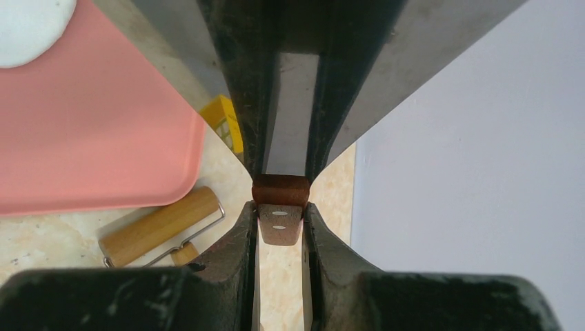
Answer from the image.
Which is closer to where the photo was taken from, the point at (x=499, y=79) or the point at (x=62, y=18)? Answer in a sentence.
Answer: The point at (x=62, y=18) is closer to the camera.
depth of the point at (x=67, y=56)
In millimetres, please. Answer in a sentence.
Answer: It's roughly 208 millimetres from the lens.
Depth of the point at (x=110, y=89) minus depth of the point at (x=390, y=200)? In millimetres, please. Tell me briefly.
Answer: Approximately -344 millimetres.
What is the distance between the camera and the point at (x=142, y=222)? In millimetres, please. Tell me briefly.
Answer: About 265 millimetres.
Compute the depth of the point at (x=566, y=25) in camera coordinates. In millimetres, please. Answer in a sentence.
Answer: The depth is 354 millimetres.
